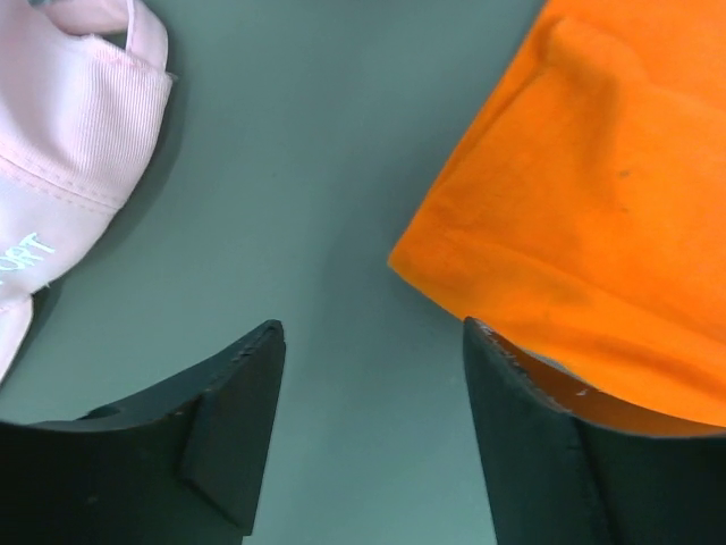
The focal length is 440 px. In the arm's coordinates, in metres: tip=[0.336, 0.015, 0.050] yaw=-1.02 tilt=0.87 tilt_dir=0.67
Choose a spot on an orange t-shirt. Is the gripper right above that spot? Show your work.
Orange t-shirt: at (601, 204)
Spot straight below the gripper: (384, 319)
Gap right in the image ≈ 0.082 m
Gap up in the image ≈ 0.044 m
Image right, in the arm's axes = (cos(yaw), sin(yaw)) = (cos(-1.02), sin(-1.02)) = (0.523, -0.852)
Image up, in the arm's axes = (-sin(yaw), cos(yaw)) = (0.852, 0.523)
Move = gap right * image right + gap up * image up = 0.082 * (0.523, -0.852) + 0.044 * (0.852, 0.523) = (0.080, -0.047) m
Target = tip + move = (0.336, 0.015) + (0.080, -0.047) = (0.416, -0.032) m
Distance to move = sqrt(0.080^2 + (-0.047)^2) = 0.093 m
Lined up (within 0.02 m)? 0.093 >= 0.02, so no
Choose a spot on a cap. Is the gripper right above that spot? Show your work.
Cap: at (57, 170)
Spot straight below the gripper: (384, 319)
Gap right in the image ≈ -0.111 m
Gap up in the image ≈ 0.055 m
Image right, in the arm's axes = (cos(yaw), sin(yaw)) = (cos(-1.02), sin(-1.02)) = (0.523, -0.852)
Image up, in the arm's axes = (-sin(yaw), cos(yaw)) = (0.852, 0.523)
Move = gap right * image right + gap up * image up = -0.111 * (0.523, -0.852) + 0.055 * (0.852, 0.523) = (-0.011, 0.123) m
Target = tip + move = (0.336, 0.015) + (-0.011, 0.123) = (0.325, 0.138) m
Distance to move = sqrt((-0.011)^2 + 0.123^2) = 0.123 m
Lined up (within 0.02 m)? 0.123 >= 0.02, so no
